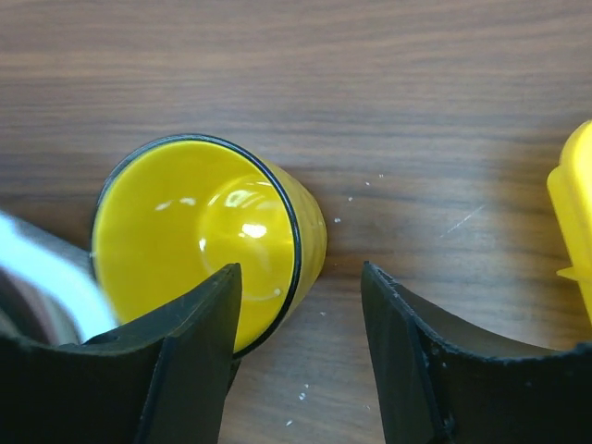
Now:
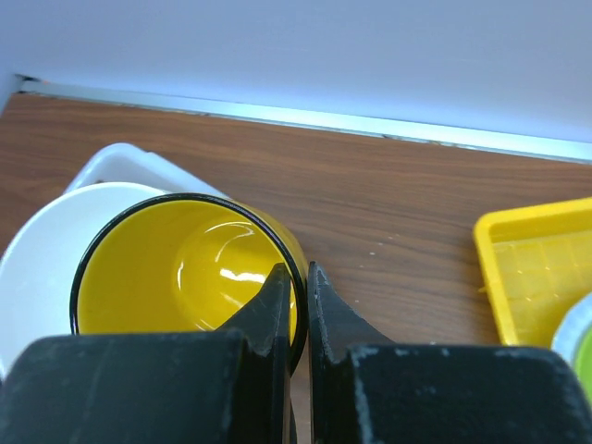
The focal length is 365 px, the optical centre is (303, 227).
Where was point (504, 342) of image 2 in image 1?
on the gripper
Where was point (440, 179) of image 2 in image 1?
[454, 41]
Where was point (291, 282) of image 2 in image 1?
on the gripper
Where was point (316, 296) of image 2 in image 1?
on the gripper
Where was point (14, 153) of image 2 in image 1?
out of view
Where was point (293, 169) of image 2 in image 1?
[162, 75]
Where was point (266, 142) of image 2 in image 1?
[102, 28]
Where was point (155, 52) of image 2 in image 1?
out of view
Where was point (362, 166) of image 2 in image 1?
[290, 43]
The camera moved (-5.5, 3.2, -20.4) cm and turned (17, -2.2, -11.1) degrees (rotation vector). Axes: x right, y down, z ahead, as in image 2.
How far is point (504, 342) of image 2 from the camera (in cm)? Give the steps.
Match in image 1: it moves with the camera, so can't triangulate
Estimated depth ≈ 3.4 cm
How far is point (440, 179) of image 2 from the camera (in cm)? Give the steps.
Match in image 1: (454, 41)
Lens distortion: small
Corrected for the turn = (454, 41) rotated by (-17, 2.2, 11.1) degrees = (478, 190)
Parallax in x = 478 - 440 = 38 px
Pixels from centre = 478 - 303 = 175 px
Depth = (focal length * move right - pixels from centre * move ahead) / parallax = (365 * (-5.5) - 175 * (-20.4)) / 38 = (-2007.5 - (-3570)) / 38 = 1562.5 / 38 = 41.1 cm
